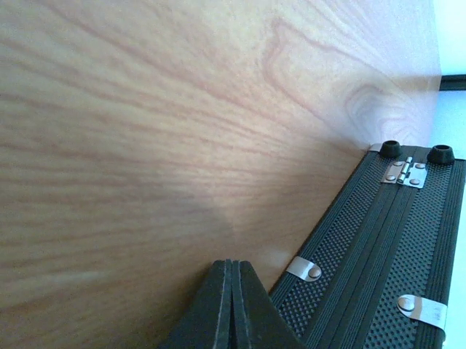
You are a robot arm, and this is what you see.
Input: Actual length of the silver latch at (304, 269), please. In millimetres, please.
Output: 15 mm
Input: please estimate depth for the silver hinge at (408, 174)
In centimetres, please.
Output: 16.9 cm
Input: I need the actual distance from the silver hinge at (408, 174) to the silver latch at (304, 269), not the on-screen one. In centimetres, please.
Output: 9.4 cm
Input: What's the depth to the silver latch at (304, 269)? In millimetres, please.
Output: 130 mm
